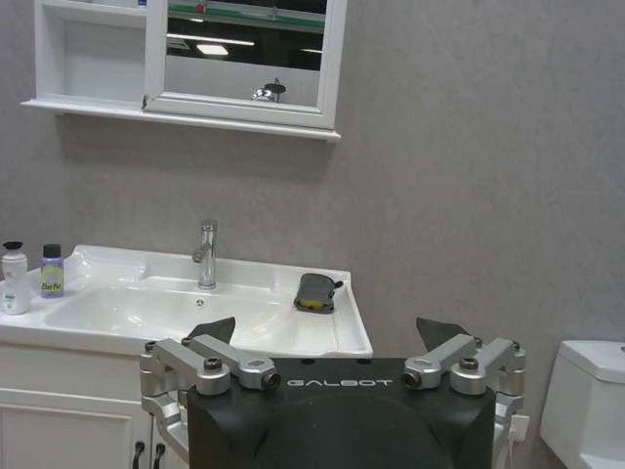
Prompt: Depth to the spot at pixel (161, 168), please.
Response: 1070 millimeters

Prompt: what depth is the yellow-green label at (52, 271) at
Response: 854 millimeters

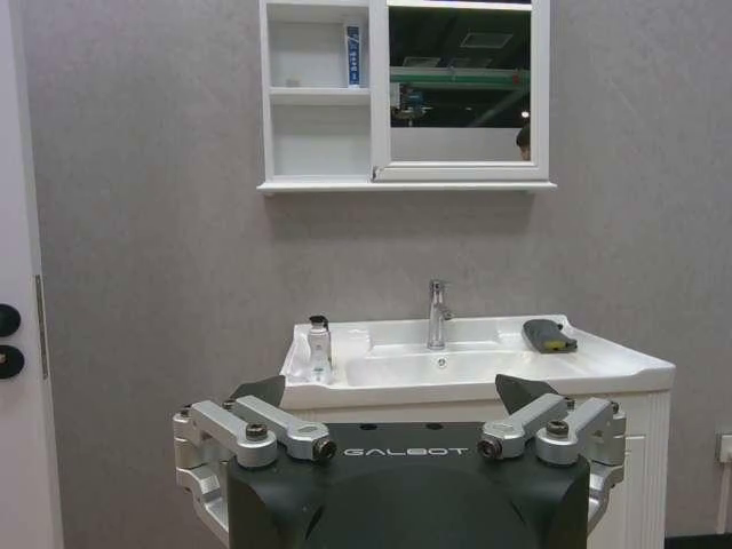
Prompt: Depth to the blue-white tube at (352, 55), please.
Response: 1178 millimeters

Prompt: what depth is the spot at pixel (667, 71) at
Response: 1310 millimeters

